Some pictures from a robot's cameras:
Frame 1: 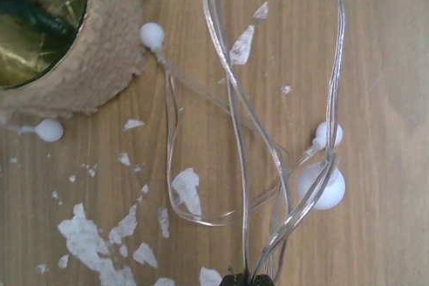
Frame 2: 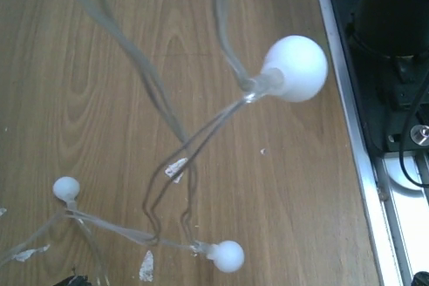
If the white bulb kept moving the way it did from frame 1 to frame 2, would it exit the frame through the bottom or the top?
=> The bottom
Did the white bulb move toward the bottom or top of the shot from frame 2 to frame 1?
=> Top
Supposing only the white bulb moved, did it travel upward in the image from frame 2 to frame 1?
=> Yes
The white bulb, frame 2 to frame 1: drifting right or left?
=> Left
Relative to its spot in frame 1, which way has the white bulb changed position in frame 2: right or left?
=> Right
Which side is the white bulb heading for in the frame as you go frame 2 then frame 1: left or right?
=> Left
